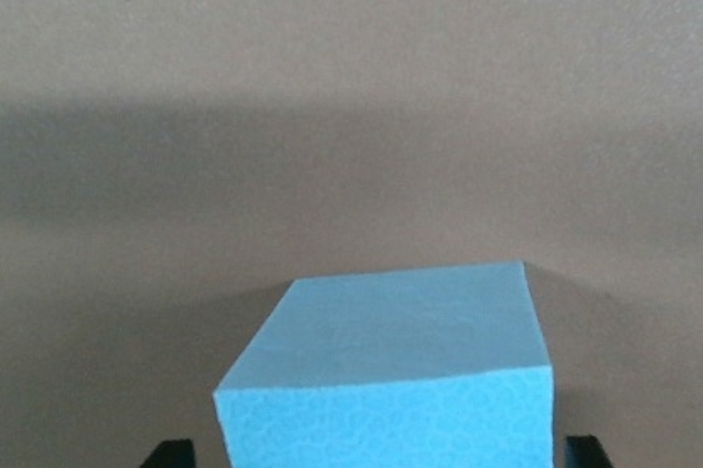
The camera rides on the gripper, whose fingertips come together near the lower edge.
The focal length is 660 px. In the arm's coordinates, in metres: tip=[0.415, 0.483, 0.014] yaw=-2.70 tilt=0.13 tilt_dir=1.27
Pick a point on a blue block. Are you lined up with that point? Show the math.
Blue block: pixel (387, 365)
Spot straight below the gripper: (382, 455)
Error right in the image: about 0.007 m
Error up in the image: about 0.041 m
Image right, in the arm's axes = (cos(yaw), sin(yaw)) = (cos(-2.70), sin(-2.70)) = (-0.904, -0.427)
Image up, in the arm's axes = (-sin(yaw), cos(yaw)) = (0.427, -0.904)
Move = error right * image right + error up * image up = 0.007 * (-0.904, -0.427) + 0.041 * (0.427, -0.904) = (0.011, -0.040) m
Goal = tip + move = (0.415, 0.483) + (0.011, -0.040) = (0.426, 0.443) m
Distance to move = sqrt(0.011^2 + (-0.040)^2) = 0.041 m
Lined up (within 0.02 m)? 0.041 >= 0.02, so no
